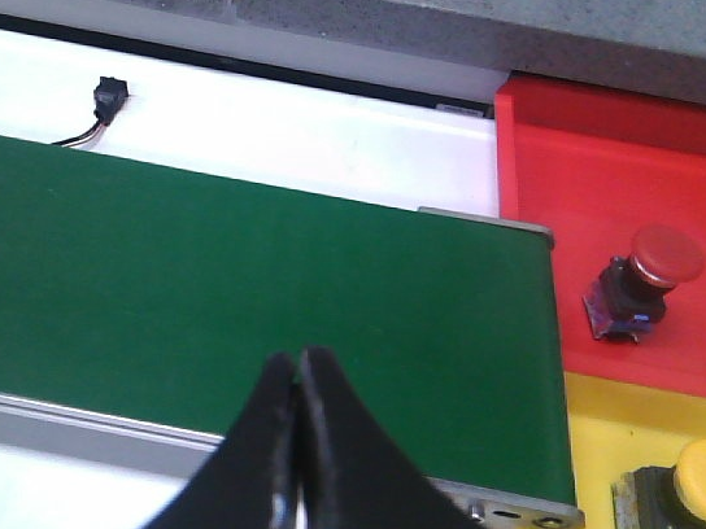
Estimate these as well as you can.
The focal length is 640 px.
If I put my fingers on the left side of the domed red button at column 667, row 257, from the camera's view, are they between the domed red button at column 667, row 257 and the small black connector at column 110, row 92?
yes
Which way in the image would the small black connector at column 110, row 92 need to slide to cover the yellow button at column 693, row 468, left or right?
right
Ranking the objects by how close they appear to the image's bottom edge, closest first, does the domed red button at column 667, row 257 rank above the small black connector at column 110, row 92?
yes
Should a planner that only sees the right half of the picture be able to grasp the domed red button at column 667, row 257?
yes
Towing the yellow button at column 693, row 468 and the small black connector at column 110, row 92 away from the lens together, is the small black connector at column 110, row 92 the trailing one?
no
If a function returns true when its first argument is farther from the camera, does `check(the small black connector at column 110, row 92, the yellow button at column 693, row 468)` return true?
yes
